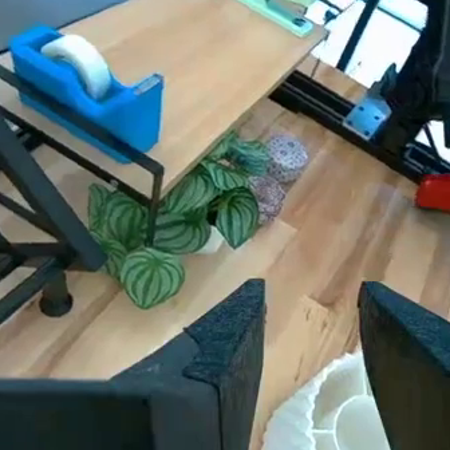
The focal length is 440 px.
Distance from the fingertips to the blue tape dispenser at pixel (x=60, y=63): 11.7 inches.
